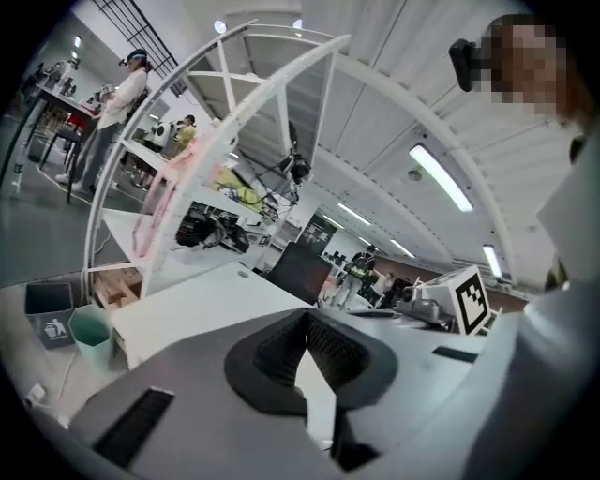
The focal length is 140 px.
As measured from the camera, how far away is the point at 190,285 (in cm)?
35.1

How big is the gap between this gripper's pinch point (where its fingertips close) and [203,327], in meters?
0.322

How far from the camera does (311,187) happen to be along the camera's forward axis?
4714 millimetres

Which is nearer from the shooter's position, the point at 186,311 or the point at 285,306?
the point at 186,311

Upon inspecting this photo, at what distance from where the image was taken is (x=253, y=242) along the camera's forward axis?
1.829 metres

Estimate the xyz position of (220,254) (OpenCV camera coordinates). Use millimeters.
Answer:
(-585, 107, 920)

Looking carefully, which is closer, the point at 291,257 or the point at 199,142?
the point at 199,142

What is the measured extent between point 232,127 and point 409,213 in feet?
12.342

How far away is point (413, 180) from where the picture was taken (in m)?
1.549

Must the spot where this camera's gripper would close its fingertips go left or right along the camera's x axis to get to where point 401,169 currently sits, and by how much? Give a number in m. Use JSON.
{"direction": "right", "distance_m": 1.668}

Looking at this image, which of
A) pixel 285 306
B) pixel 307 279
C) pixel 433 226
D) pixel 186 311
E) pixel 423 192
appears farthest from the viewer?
pixel 433 226

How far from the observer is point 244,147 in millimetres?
1047

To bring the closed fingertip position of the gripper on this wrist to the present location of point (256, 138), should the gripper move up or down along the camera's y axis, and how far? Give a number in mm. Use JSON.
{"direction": "up", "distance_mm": 702}

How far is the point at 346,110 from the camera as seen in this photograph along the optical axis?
154.7 centimetres

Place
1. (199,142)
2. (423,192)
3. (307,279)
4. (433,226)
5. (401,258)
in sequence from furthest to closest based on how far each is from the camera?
(401,258), (433,226), (423,192), (307,279), (199,142)

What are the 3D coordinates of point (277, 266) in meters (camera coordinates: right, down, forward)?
(-0.229, 0.240, 1.219)

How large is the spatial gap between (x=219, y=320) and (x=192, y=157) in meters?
0.481

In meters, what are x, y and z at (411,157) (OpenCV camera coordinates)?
(1.614, -1.223, 1.640)

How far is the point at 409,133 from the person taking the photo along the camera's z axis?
1.310m

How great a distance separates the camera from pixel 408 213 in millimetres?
2883

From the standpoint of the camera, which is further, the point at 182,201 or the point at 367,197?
the point at 367,197

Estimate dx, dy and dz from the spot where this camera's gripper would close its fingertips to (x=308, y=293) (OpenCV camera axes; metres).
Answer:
(0.043, 0.430, 1.097)

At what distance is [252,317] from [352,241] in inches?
187.33

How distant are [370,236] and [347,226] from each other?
910 mm

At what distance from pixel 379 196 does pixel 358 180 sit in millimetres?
596

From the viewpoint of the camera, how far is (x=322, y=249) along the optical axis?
476.5 cm

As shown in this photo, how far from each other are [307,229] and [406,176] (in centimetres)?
331.5
